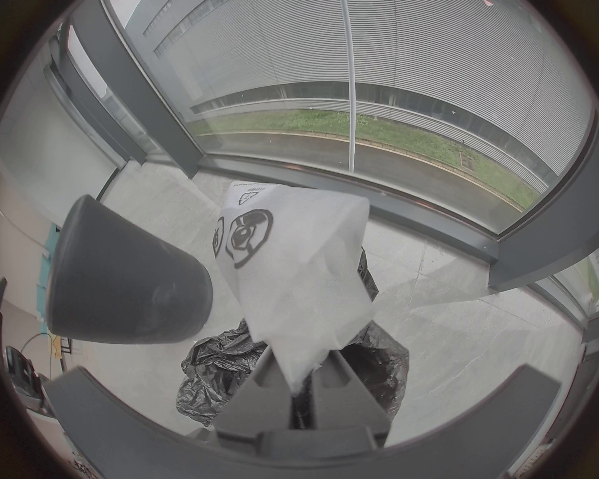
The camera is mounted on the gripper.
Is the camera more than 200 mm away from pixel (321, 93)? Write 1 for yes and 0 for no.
1
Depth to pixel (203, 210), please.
roughly 67.6 cm
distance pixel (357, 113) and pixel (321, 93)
roughly 10.3 cm
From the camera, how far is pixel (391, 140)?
roughly 33.4 cm
